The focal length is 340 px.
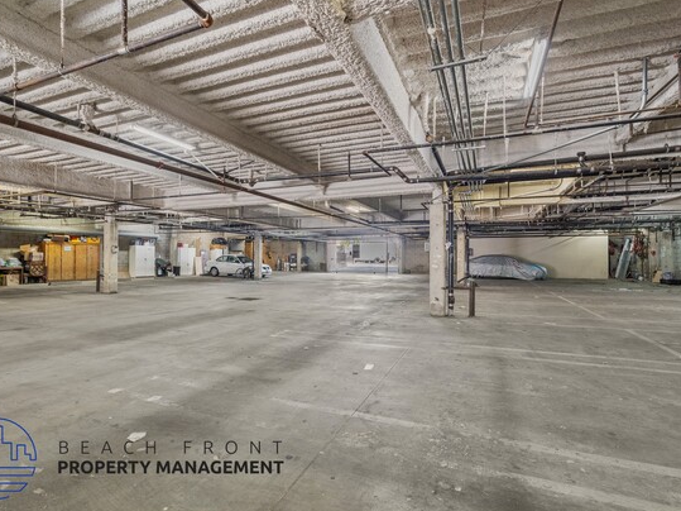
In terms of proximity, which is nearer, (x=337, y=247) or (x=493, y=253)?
(x=493, y=253)

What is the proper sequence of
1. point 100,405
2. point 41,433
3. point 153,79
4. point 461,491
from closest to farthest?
point 461,491, point 41,433, point 100,405, point 153,79

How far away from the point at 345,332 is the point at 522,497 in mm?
4143

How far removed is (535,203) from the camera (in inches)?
351

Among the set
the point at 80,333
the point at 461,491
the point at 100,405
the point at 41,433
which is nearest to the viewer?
the point at 461,491

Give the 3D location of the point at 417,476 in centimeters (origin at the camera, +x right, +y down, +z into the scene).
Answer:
(45, 129, 201)

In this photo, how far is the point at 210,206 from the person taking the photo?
423 inches

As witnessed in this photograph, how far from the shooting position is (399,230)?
19178mm

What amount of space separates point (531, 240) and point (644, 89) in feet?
64.0

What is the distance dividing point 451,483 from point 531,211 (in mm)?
12659

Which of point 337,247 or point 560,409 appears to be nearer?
point 560,409

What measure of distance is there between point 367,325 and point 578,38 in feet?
16.2

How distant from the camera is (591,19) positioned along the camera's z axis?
287 cm

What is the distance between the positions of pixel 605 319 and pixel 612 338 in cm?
203

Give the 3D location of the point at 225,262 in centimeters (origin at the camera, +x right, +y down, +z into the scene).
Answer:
(-672, 42, 1998)

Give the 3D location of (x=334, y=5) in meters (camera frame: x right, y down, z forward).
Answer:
(-0.04, -1.54, 2.12)

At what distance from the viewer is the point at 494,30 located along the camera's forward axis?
3.01 meters

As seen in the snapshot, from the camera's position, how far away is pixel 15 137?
470 cm

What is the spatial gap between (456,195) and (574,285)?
1039cm

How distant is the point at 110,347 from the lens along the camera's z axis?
188 inches

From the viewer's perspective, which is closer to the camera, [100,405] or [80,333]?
[100,405]

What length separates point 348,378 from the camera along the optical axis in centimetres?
364

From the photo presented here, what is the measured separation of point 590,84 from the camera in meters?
3.88
